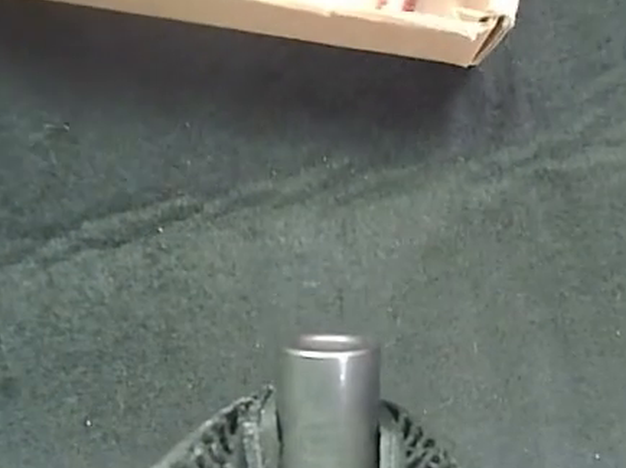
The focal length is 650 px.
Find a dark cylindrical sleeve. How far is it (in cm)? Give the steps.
Position in the image: (329, 405)
Opposite edges: (281, 442), (378, 442)
Size in pixels = 378 − 281 = 97 px
Physical size ≈ 1.8 cm
Distance from the camera = focal length × physical size ÷ size in pixels = 650 × 1.8 ÷ 97 = 12.1 cm
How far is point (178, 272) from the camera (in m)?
0.191
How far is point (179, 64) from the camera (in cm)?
18.2
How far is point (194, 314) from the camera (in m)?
0.192
